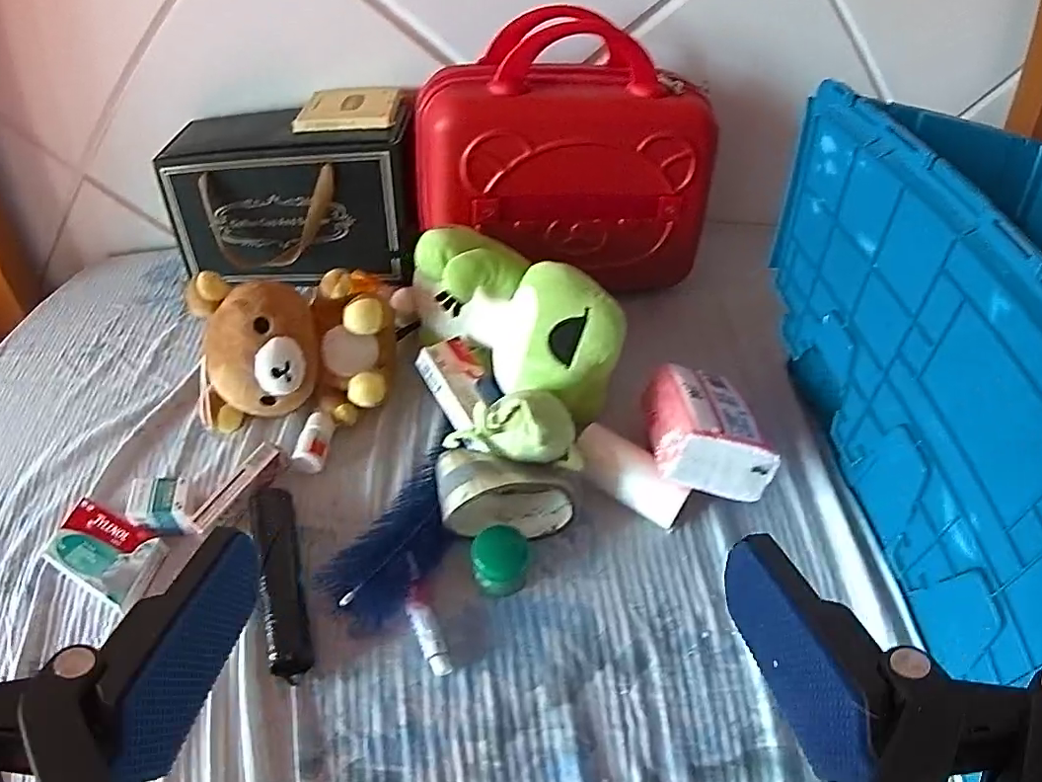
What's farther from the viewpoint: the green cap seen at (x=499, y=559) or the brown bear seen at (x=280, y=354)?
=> the brown bear
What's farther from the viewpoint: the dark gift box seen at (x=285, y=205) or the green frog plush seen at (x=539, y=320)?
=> the dark gift box
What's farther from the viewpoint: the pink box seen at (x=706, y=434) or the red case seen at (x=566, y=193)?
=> the red case
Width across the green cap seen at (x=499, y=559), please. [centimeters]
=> approx. 4.2 cm
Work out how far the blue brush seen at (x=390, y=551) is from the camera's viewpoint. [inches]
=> approx. 17.1 in
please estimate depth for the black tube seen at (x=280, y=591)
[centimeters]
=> approx. 40.0 cm
